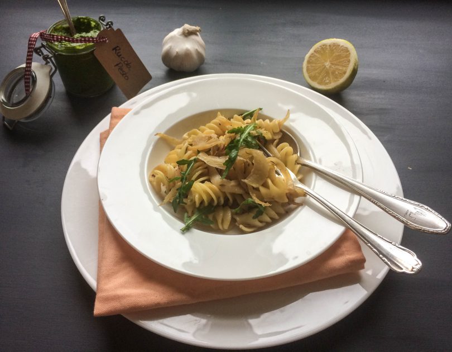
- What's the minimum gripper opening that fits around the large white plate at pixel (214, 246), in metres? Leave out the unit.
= 0.245
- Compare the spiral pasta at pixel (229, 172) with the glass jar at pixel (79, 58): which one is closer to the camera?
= spiral pasta
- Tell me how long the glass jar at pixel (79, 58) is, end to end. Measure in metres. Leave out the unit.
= 0.095
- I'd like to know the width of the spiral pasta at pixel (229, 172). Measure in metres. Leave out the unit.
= 0.142
